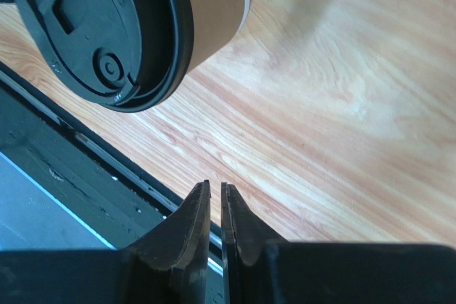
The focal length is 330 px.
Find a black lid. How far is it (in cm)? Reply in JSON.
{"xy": [106, 14], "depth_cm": 13.4}
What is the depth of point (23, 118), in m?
0.408
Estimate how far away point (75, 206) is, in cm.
43.3
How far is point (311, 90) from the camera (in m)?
0.209
